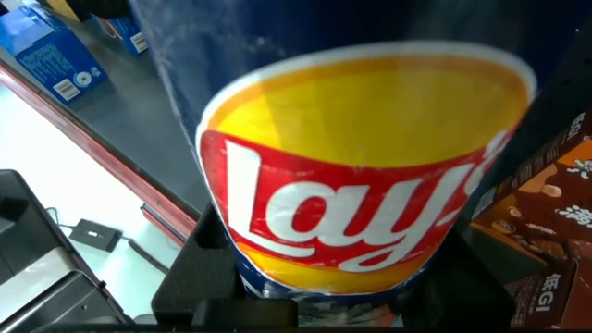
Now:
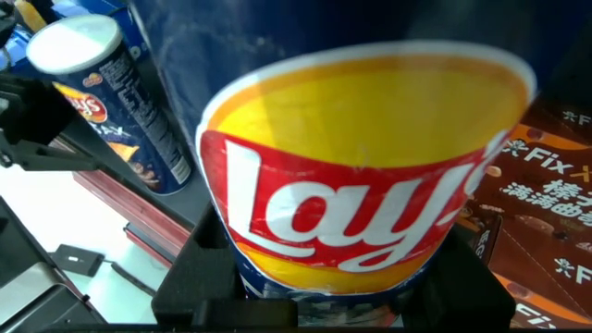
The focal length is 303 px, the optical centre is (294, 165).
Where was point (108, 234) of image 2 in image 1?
[126, 212]
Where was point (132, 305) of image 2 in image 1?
[147, 284]
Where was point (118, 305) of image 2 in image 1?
[134, 283]
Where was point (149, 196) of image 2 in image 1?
[164, 189]
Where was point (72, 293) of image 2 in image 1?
[89, 280]
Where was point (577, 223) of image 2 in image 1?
out of view
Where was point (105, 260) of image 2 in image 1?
[123, 237]
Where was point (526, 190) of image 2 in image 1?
[590, 215]
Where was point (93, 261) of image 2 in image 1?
[112, 237]
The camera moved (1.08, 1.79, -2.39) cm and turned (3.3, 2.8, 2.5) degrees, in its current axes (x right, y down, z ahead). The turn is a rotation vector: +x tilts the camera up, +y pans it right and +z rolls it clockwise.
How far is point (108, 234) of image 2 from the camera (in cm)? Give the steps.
Match in image 1: (126, 212)
Lens distortion: small
Corrected for the turn = (126, 212) rotated by (-3.3, -2.8, -2.5) degrees = (107, 240)
Shift in y = 240 - 234 = 6 px, too small to triangulate
Estimated depth ≈ 127.1 cm
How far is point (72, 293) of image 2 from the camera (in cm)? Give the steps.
Match in image 1: (89, 280)
Lens distortion: small
Corrected for the turn = (89, 280) rotated by (-3.3, -2.8, -2.5) degrees = (67, 315)
Shift in y = 315 - 293 = 22 px
Pixels from centre = 315 - 165 = 150 px
Depth = (focal length * move down - pixels from centre * move ahead) / shift = (303 * 1.79 - 150 * (-2.39)) / 22 = (542.37 - (-358.5)) / 22 = 900.87 / 22 = 40.9 cm
